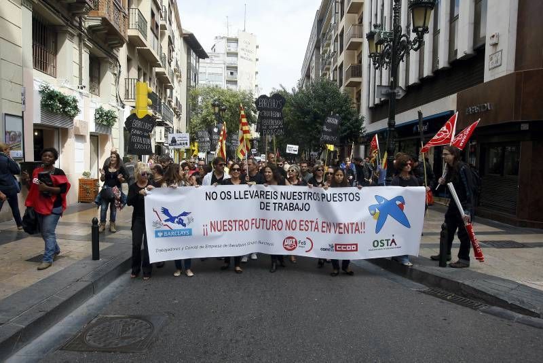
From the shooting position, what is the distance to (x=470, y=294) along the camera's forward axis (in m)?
5.95

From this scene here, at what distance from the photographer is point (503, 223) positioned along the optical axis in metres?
12.2

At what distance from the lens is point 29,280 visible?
19.1 feet

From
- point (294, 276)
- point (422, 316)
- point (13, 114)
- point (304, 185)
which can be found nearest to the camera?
point (422, 316)

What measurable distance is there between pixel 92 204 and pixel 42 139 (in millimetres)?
2580

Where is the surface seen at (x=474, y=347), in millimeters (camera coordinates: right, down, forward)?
(1958, 1604, 4301)

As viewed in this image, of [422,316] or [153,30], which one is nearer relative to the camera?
[422,316]

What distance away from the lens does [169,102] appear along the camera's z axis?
36.4m

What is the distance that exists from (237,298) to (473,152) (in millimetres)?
11860

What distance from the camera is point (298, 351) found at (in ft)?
13.4

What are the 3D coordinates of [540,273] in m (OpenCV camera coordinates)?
(4.11, 1.41, 6.80)

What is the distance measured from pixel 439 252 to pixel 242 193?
3445mm

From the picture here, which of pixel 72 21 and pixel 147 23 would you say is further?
pixel 147 23

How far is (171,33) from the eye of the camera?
121ft

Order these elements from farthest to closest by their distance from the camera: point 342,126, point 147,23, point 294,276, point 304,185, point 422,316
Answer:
1. point 342,126
2. point 147,23
3. point 304,185
4. point 294,276
5. point 422,316

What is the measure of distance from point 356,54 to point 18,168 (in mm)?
33706

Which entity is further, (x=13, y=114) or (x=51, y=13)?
(x=51, y=13)

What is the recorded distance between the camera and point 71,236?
9.02 meters

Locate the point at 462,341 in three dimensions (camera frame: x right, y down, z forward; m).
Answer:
(1.91, 1.60, 4.45)

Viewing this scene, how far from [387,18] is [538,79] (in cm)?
1657

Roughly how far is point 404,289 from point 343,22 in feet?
126

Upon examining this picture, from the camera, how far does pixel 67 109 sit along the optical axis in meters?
13.2

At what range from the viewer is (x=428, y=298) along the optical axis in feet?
19.5
